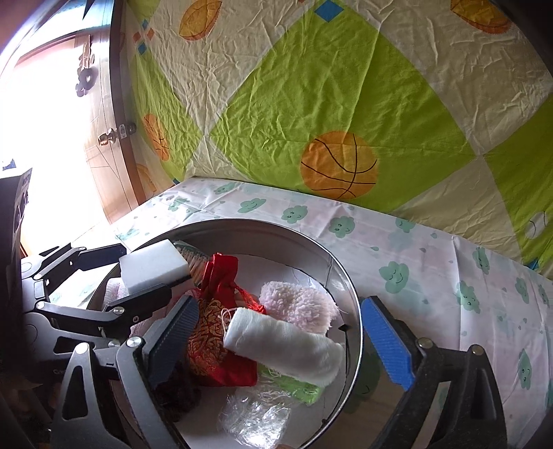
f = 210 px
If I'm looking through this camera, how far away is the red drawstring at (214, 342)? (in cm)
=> 13.4
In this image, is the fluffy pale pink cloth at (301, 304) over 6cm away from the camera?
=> Yes
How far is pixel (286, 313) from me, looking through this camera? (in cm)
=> 15.1
